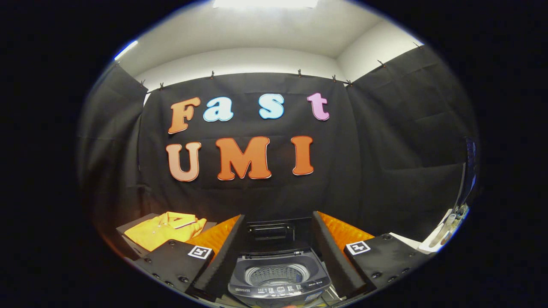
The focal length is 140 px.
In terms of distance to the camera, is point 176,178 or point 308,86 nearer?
point 176,178

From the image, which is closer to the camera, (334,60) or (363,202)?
(363,202)

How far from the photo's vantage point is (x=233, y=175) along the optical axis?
35.54 inches

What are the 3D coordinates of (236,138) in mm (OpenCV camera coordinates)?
(-289, -144, 929)

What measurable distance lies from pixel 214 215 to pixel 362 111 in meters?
1.598

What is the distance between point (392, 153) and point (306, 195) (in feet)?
2.524

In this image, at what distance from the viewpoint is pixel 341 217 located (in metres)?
1.036

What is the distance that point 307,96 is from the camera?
1.075 m

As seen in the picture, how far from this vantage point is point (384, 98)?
2.516ft

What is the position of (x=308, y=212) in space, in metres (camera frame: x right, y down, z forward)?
(0.237, 0.506, 0.986)

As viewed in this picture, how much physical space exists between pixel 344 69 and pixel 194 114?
1.818 m

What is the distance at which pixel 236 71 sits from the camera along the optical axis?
3.425 ft

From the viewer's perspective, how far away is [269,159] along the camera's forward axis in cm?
95.0

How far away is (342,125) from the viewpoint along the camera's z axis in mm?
1094

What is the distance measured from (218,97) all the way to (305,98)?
729mm

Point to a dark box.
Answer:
(133, 245)

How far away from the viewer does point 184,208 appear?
2.709 feet

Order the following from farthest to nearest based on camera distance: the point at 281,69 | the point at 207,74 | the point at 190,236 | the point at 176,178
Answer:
the point at 281,69, the point at 207,74, the point at 176,178, the point at 190,236
